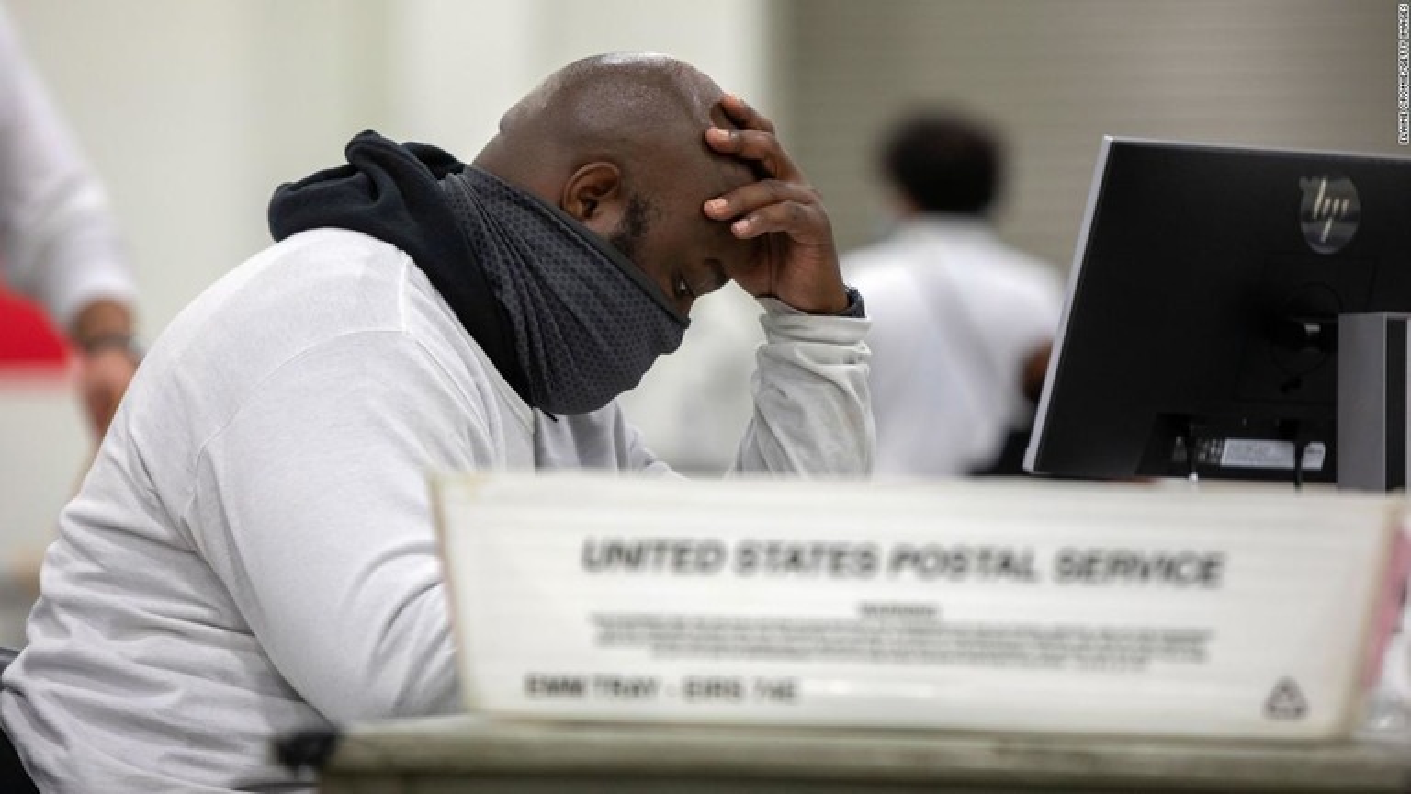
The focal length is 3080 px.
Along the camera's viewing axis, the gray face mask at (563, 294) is 3.061 m out.
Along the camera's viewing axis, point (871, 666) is 2.194 m out.
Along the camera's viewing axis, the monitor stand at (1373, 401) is 3.057 m out.
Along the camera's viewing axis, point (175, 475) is 2.823 m out.
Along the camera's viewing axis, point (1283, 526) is 2.199 m out.
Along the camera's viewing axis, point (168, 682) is 2.831 m out.
